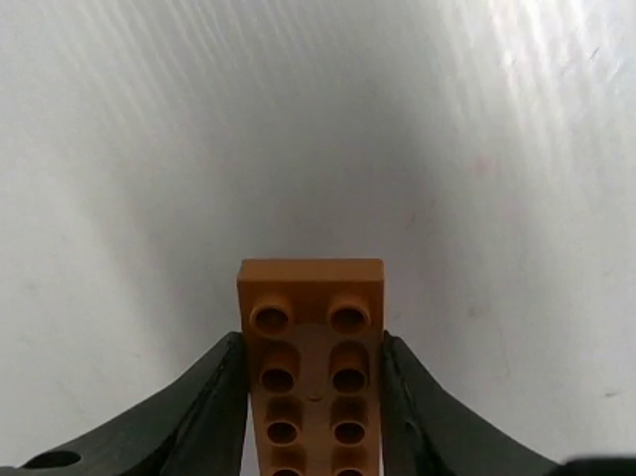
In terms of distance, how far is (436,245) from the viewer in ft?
0.53

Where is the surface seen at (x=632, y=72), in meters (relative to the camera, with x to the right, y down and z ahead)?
(0.072, -0.038, 0.140)

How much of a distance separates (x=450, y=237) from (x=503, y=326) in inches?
1.18

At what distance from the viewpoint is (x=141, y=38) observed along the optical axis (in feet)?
0.51

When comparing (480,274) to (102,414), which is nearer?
(480,274)

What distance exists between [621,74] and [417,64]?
0.05m

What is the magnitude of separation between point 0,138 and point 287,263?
0.09 m

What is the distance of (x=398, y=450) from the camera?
9.9 centimetres

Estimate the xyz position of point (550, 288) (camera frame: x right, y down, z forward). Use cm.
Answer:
(6.2, 1.4, 16.0)

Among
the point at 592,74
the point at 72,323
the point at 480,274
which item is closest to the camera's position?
the point at 592,74

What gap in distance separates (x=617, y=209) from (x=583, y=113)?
2.6 centimetres

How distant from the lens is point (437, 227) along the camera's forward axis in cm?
15.9

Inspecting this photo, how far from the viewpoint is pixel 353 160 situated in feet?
0.51

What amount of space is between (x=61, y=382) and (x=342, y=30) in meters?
0.14

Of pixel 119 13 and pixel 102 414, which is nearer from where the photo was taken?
pixel 119 13

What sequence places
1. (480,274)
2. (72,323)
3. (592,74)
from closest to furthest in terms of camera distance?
(592,74), (480,274), (72,323)

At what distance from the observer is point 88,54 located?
0.16 metres

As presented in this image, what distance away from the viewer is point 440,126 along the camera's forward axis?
0.15m

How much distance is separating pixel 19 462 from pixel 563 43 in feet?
0.69

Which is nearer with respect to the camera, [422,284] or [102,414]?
[422,284]

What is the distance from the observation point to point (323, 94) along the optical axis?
15.2cm

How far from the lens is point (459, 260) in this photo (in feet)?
0.53

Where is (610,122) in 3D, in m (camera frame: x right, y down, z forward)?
(0.069, -0.027, 0.144)
